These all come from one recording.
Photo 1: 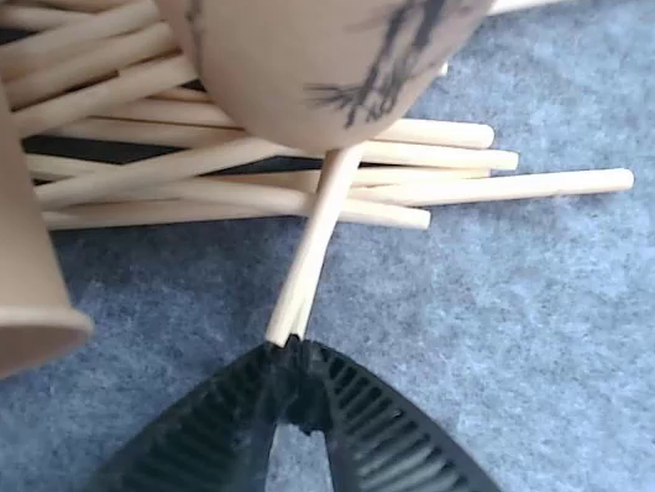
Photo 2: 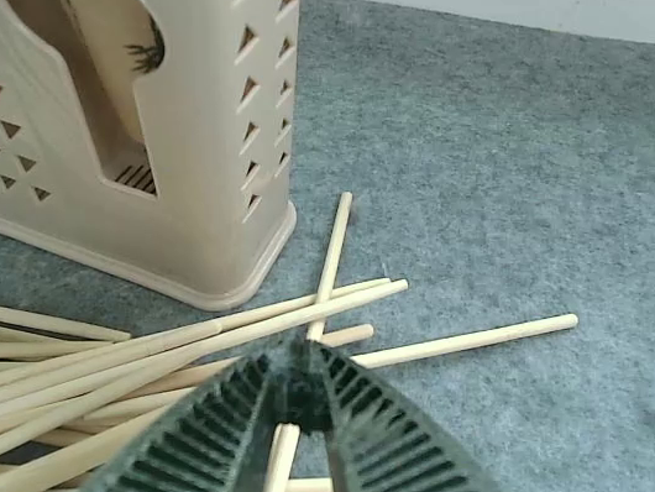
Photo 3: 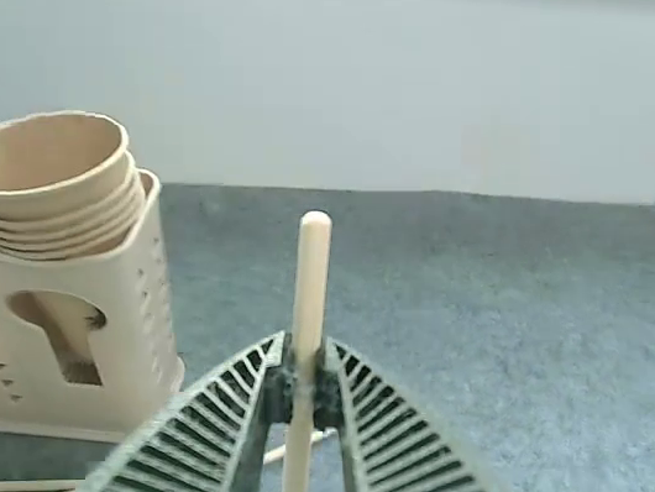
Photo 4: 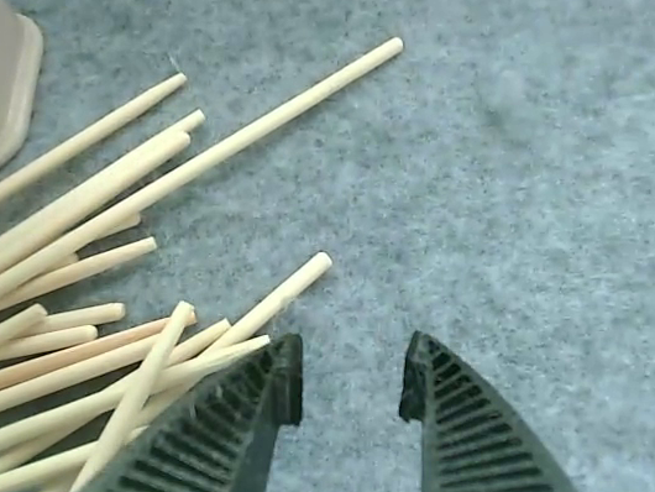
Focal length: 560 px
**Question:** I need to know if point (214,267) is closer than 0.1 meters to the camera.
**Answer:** no

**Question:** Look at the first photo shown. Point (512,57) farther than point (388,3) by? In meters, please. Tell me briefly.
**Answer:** It's 0.087 meters farther away.

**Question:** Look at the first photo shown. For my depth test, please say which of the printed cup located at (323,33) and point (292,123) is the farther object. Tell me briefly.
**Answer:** Point (292,123) is further.

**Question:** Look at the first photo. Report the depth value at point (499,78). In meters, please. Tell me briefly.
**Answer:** Somewhere near 0.147 meters.

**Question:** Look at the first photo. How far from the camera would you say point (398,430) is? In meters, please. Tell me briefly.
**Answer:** Somewhere near 0.095 meters.

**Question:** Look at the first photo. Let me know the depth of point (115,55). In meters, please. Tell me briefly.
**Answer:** About 0.127 meters.

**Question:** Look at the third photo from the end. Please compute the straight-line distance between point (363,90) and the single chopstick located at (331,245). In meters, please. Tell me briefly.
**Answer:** Estimated: 0.134 meters.

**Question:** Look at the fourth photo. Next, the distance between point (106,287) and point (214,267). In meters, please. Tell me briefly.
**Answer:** Estimated: 0.033 meters.

